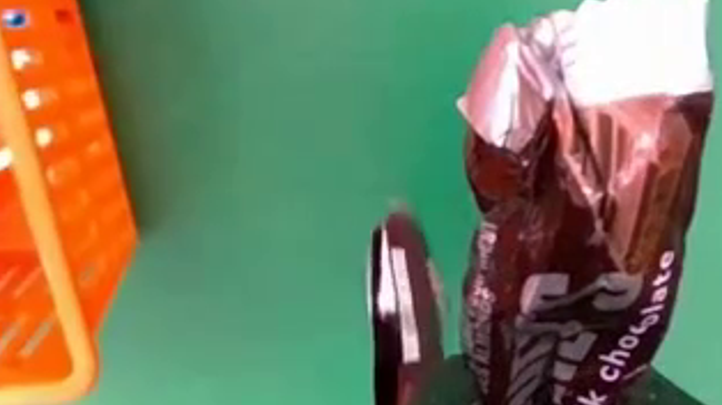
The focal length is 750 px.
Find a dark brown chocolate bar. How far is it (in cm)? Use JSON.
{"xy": [587, 104], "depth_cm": 7.3}
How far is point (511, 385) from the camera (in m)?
0.088
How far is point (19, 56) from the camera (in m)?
0.125
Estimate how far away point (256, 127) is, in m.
0.180
